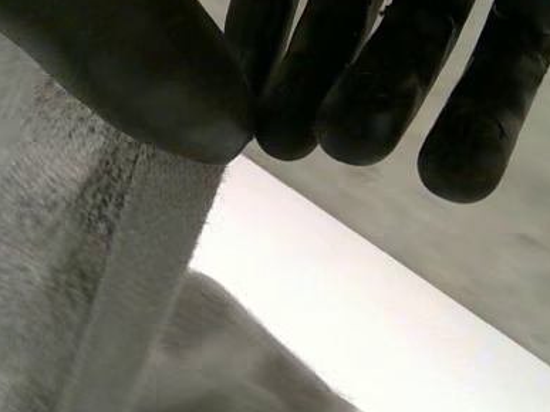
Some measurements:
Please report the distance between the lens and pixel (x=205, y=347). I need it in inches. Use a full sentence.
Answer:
Pixel (x=205, y=347) appears at a camera distance of 12.6 in.
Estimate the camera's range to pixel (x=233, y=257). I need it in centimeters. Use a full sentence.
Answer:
The depth of pixel (x=233, y=257) is 48.2 cm.
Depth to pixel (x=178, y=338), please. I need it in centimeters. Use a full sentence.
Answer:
Along the camera's viewing axis, pixel (x=178, y=338) is 31.5 cm out.
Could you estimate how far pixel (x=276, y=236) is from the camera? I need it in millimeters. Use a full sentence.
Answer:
The distance from the camera to pixel (x=276, y=236) is 569 mm.
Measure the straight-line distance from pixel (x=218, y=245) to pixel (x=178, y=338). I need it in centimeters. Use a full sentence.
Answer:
The 3D distance between pixel (x=218, y=245) and pixel (x=178, y=338) comes to 17.9 cm.
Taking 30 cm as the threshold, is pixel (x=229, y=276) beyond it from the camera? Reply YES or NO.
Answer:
YES
